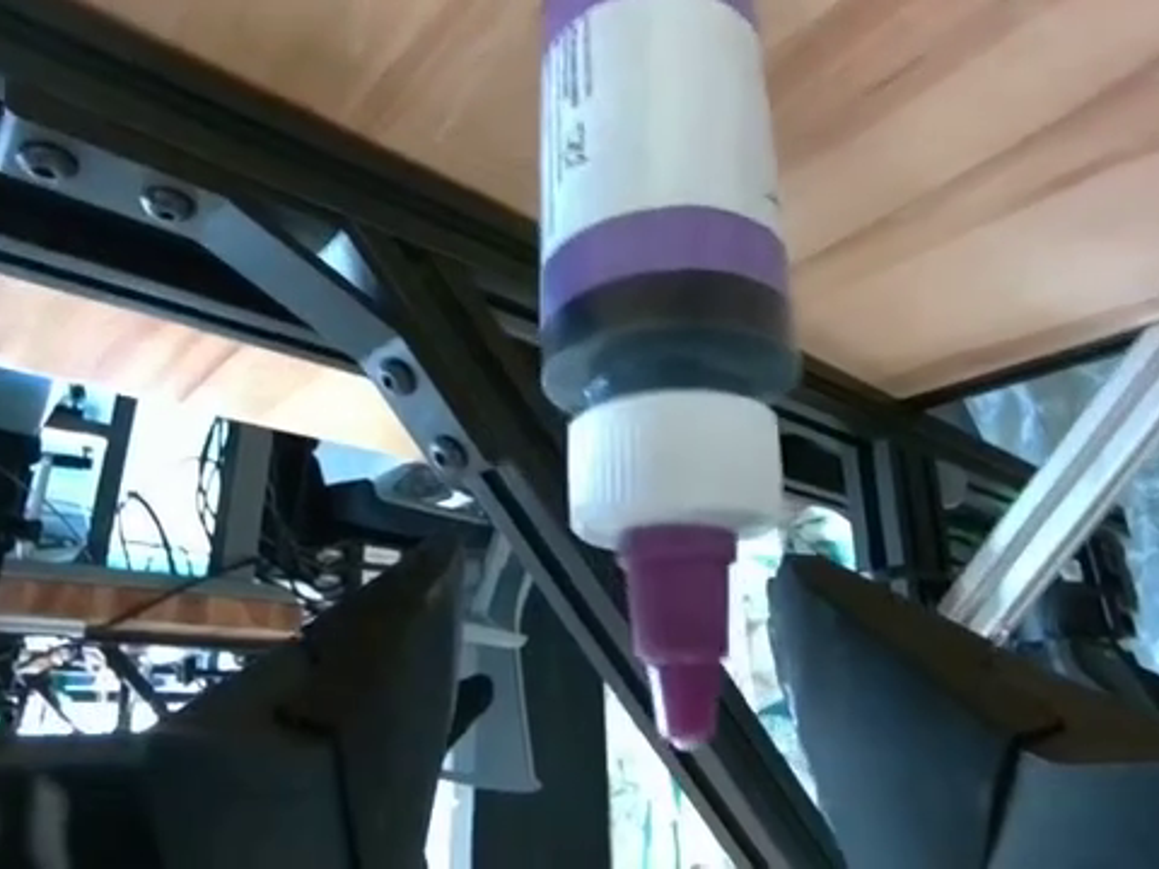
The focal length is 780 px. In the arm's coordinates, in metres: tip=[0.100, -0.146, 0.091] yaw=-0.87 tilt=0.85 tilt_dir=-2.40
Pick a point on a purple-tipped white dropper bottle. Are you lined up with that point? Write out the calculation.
Purple-tipped white dropper bottle: pixel (660, 341)
Where the gripper would land if it went straight down: (576, 45)
Offset right in the picture: about 0.003 m
Offset up in the picture: about 0.029 m (measured in the arm's xy plane; from this camera angle, the point appears below the landing spot)
Picture right, in the arm's axes = (cos(yaw), sin(yaw)) = (cos(-0.87), sin(-0.87)) = (0.645, -0.764)
Picture up, in the arm's axes = (-sin(yaw), cos(yaw)) = (0.764, 0.645)
Move = offset right * picture right + offset up * picture up = 0.003 * (0.645, -0.764) + 0.029 * (0.764, 0.645) = (0.024, 0.016) m
New position = tip + move = (0.100, -0.146) + (0.024, 0.016) = (0.124, -0.130) m
Distance to move = sqrt(0.024^2 + 0.016^2) = 0.029 m
Lined up (within 0.02 m)? 0.029 >= 0.02, so no
